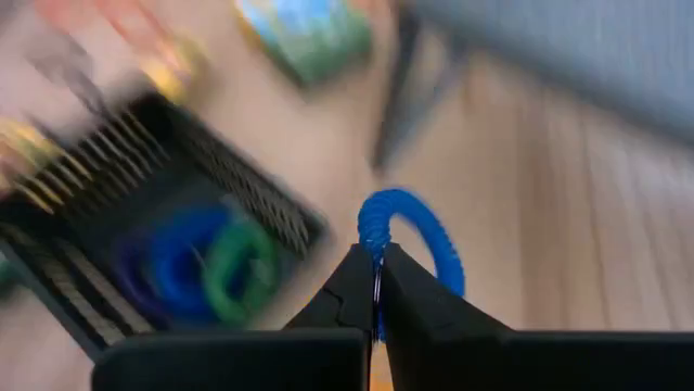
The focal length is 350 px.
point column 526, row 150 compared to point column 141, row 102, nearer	point column 141, row 102
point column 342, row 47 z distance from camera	26 centimetres
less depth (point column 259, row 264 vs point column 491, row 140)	point column 259, row 264
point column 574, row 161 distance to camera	26 centimetres
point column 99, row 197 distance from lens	22 centimetres
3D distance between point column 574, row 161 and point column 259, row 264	23 centimetres
